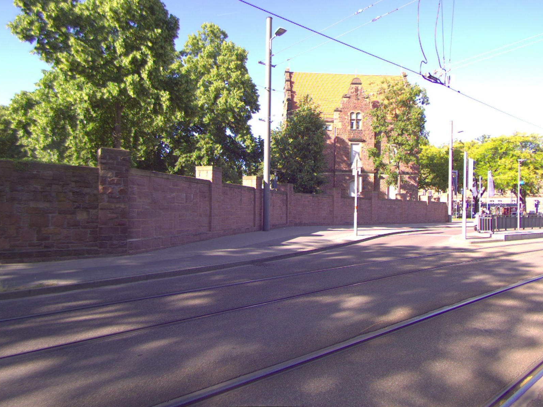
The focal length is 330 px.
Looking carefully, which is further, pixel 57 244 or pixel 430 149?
pixel 430 149

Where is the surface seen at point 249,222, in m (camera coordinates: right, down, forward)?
(-1.07, 0.90, 16.41)

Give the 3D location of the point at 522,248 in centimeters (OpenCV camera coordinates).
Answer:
(975, 167, 1305)

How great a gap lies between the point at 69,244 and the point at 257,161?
26.9 m

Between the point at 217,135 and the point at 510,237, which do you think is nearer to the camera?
the point at 510,237

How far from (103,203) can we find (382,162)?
3625cm

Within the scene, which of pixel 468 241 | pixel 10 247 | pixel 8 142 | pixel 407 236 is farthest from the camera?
pixel 8 142

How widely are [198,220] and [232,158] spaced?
92.9 feet

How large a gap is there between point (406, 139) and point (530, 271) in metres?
30.7

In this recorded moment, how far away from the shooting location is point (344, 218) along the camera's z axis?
2543cm

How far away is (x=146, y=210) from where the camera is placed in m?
9.79

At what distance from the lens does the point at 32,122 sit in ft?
52.2

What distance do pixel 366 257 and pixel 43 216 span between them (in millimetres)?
8681

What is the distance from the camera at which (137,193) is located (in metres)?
9.45

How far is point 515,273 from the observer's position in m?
7.85

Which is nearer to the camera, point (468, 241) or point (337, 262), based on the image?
point (337, 262)

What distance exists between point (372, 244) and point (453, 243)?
3.54 m

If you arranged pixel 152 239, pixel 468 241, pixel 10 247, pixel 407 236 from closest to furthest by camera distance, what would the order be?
pixel 10 247 < pixel 152 239 < pixel 468 241 < pixel 407 236

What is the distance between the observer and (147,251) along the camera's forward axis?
9440 mm

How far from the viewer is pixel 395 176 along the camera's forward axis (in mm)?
39821

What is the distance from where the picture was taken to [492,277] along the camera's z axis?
7315 millimetres

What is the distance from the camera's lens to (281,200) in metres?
20.6

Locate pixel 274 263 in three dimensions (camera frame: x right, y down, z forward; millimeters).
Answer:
(66, 1524, 8905)
